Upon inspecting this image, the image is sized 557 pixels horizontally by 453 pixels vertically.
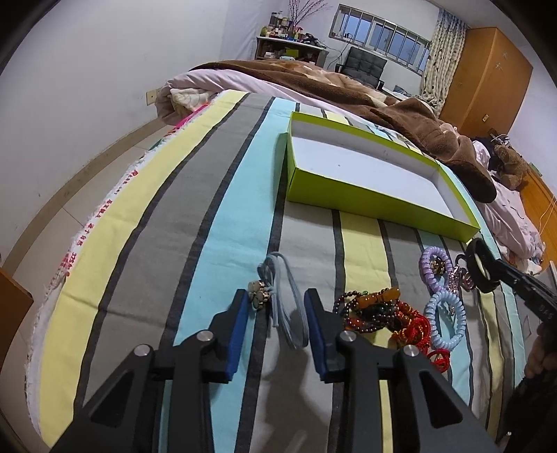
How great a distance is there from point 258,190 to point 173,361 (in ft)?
0.502

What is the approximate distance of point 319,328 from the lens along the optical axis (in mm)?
82

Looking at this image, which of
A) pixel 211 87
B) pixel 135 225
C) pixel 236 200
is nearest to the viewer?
pixel 135 225

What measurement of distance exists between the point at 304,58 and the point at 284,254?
2.639 meters

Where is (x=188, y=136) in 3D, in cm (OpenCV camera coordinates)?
(-10.4, -12.4, 22.1)

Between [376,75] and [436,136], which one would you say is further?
[376,75]

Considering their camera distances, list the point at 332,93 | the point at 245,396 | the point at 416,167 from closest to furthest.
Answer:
the point at 245,396 < the point at 416,167 < the point at 332,93

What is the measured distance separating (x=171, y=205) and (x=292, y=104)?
333 millimetres

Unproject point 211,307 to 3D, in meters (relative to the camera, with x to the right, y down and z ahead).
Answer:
(-0.037, 0.039, 0.118)

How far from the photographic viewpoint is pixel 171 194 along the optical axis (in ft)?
0.533

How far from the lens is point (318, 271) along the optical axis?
0.148 meters

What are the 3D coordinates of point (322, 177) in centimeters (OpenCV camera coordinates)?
(3.7, -4.9, 16.1)

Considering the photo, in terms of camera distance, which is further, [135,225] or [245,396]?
[135,225]

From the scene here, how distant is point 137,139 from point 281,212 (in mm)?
1368

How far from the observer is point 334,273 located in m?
0.149

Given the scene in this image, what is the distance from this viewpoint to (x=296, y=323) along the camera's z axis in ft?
0.402

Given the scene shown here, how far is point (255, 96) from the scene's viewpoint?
1.154ft

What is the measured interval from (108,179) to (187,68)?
3.136 feet

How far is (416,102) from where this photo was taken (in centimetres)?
58.3

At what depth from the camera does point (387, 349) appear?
6.9cm

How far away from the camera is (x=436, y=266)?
16.5cm

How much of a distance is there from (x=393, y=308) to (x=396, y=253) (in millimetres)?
75
